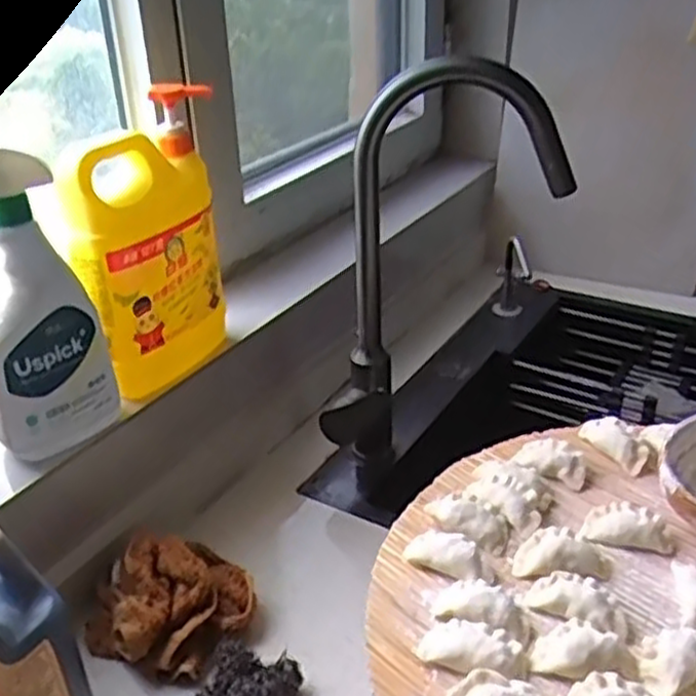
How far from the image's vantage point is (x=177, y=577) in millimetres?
656

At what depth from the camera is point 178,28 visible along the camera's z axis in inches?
31.57

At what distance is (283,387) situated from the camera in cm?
90.7

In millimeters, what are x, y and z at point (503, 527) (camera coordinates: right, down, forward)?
(120, 138, 604)

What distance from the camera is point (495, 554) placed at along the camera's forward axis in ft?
1.92

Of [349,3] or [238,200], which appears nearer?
[238,200]

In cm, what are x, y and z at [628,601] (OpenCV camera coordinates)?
(19.6, 17.7, 55.0)

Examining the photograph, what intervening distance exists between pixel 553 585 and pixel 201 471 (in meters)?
0.42

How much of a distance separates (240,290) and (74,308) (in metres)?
0.40

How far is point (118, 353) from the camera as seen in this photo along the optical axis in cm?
70.6

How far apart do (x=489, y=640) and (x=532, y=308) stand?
76.9cm

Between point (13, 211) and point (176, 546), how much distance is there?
0.30 m

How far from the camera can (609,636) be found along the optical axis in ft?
1.67

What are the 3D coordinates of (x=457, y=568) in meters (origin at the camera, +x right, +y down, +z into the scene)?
(0.077, 0.156, 0.556)

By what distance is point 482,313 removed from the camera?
1.19 m

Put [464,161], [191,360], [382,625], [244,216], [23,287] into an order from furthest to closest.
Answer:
[464,161], [244,216], [191,360], [23,287], [382,625]

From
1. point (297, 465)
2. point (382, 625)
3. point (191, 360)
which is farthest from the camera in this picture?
point (297, 465)

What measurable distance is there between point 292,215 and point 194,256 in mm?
277

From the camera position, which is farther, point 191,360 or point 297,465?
point 297,465

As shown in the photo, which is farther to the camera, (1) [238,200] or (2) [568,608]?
(1) [238,200]

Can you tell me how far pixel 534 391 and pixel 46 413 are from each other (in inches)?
27.39

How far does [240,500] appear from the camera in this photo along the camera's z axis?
0.85 meters

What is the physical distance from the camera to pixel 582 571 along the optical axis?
563 mm
